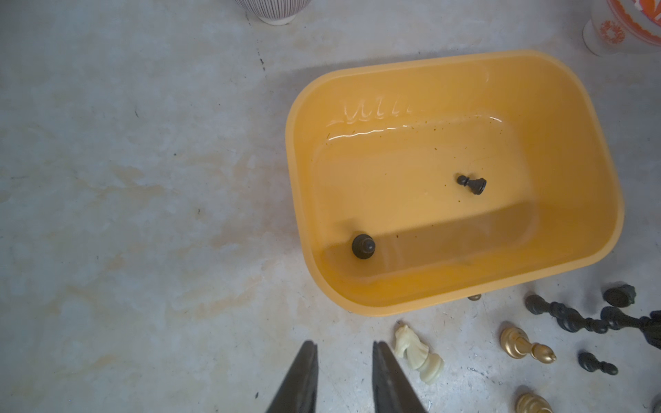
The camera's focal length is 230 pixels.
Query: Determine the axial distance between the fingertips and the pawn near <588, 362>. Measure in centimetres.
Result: That'd be 7.0 centimetres.
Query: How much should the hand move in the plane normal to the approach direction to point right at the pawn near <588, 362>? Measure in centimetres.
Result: Move the gripper 23.3 centimetres right and 12.0 centimetres down.
